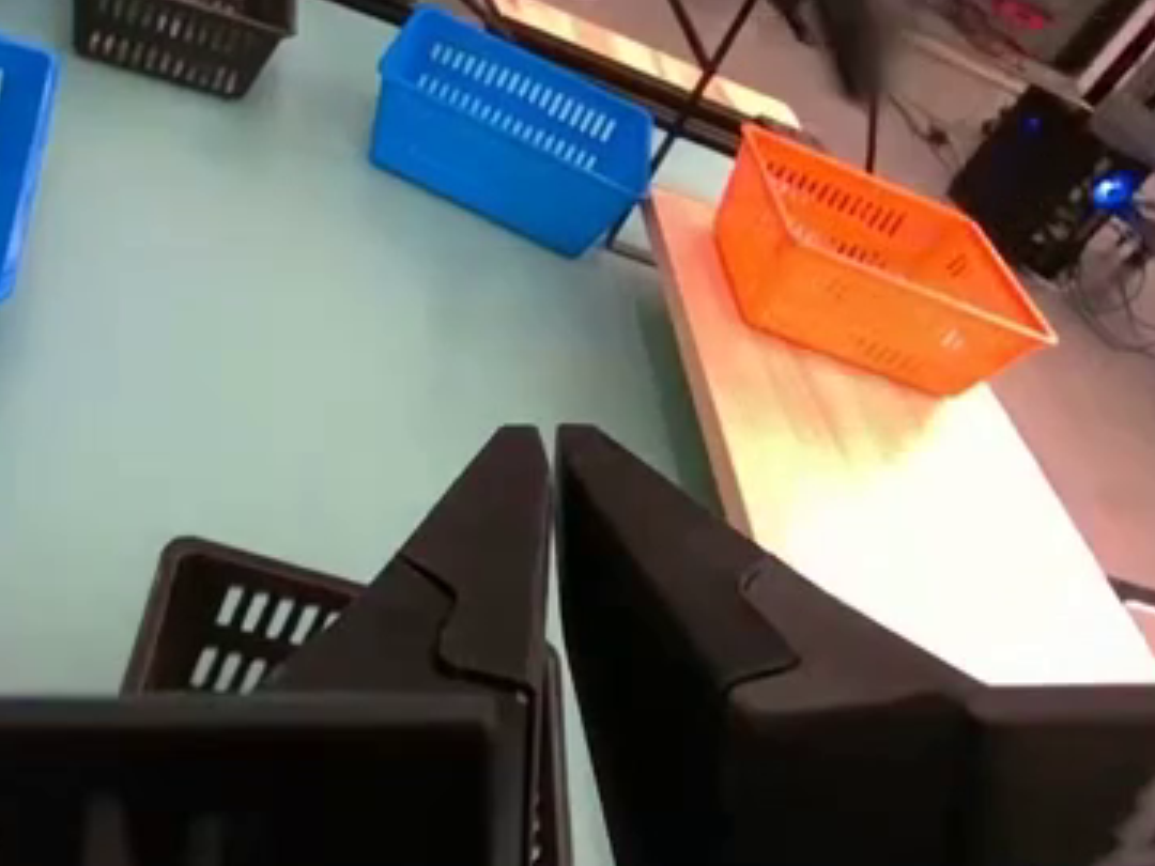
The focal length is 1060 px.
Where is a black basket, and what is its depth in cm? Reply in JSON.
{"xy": [258, 627], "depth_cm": 27.8}
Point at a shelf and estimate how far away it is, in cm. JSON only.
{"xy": [896, 505], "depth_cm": 43.0}
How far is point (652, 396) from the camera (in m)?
0.492
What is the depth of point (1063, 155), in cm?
297.3
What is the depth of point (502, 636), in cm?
6.4
